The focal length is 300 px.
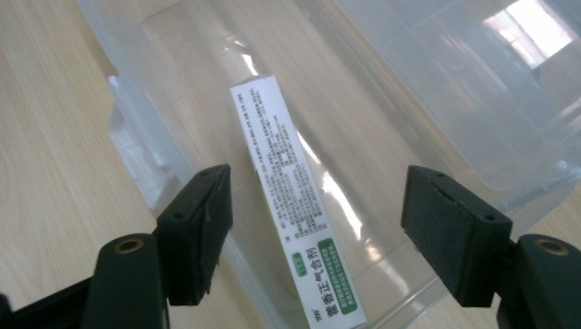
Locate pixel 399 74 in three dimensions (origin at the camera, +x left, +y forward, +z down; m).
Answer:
(-0.104, 0.282, -0.085)

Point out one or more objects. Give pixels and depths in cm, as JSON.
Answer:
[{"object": "box", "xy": [295, 199], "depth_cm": 15.2}]

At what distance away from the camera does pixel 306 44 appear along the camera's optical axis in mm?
287

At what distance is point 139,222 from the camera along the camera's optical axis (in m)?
0.243

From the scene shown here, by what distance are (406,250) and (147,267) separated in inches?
9.02

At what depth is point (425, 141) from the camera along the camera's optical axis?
0.874 feet

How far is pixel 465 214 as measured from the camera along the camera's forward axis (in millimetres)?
72

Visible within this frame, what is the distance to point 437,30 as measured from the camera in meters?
0.294

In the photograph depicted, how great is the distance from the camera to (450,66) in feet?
0.936

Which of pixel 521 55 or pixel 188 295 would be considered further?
pixel 521 55

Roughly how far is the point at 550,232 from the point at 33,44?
49.6cm

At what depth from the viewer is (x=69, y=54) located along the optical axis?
0.915ft

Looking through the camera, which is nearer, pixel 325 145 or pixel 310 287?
pixel 310 287

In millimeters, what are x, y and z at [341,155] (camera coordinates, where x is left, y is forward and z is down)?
(-45, 261, -8)

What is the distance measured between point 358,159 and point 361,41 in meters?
0.119

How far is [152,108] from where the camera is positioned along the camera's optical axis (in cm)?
16.5

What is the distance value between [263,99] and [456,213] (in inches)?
4.58

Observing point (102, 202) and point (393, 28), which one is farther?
point (393, 28)
